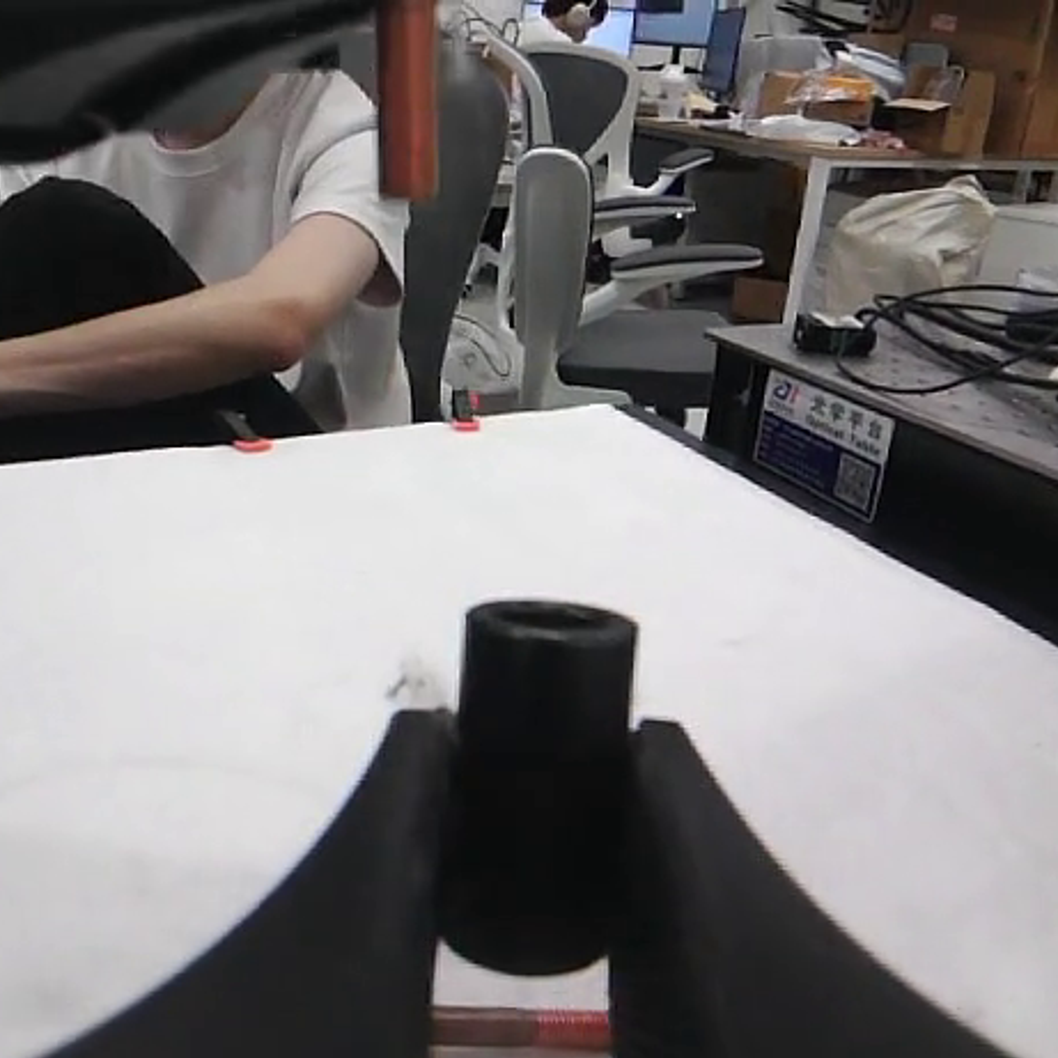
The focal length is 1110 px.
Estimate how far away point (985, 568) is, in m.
0.629
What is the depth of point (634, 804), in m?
0.097
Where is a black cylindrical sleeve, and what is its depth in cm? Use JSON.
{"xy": [547, 671], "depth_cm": 10.5}
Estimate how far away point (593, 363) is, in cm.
207.5
